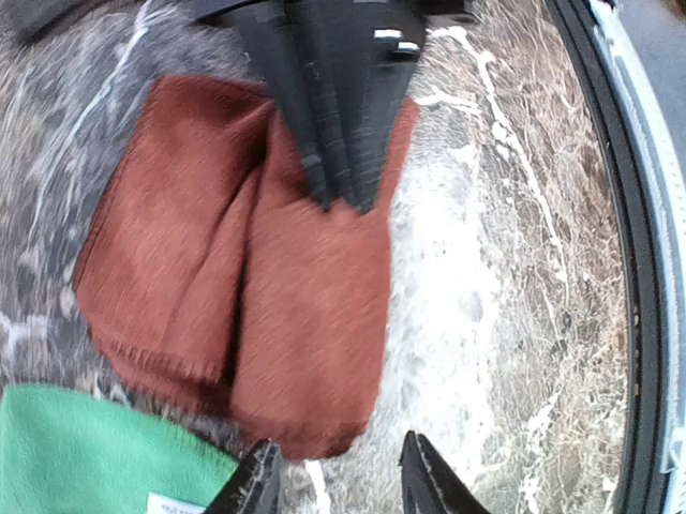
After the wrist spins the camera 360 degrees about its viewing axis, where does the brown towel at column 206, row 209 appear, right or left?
Left
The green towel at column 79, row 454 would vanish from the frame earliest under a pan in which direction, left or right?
Right
